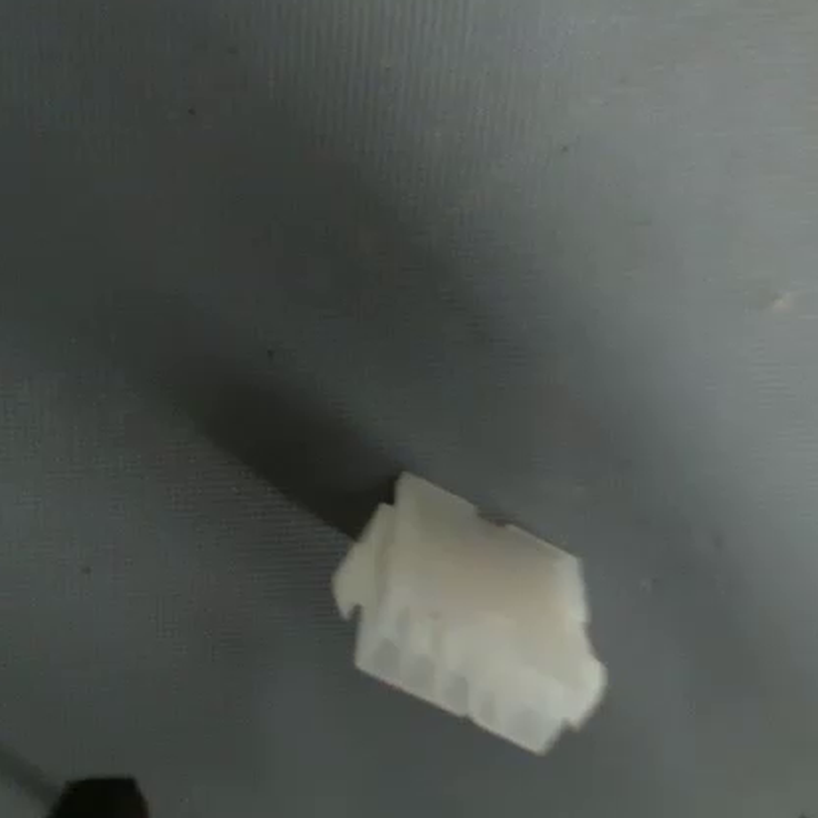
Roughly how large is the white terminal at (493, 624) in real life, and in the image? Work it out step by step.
Physical span ~ 3.1 cm
Edge pixels: (349, 552), (606, 681)
Apparent span = sqrt((606 - 349)**2 + (681 - 552)**2) = 288 px
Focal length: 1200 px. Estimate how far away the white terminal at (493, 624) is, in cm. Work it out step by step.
Depth = focal length * physical span / apparent span = 1200 * 3.1 / 288 = 12.9 cm
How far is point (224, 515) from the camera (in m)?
0.144
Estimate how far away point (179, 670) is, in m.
0.153
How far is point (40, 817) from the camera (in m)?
0.162
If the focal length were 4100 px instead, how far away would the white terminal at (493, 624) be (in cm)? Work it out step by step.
Depth = focal length * physical span / apparent span = 4100 * 3.1 / 288 = 44.1 cm
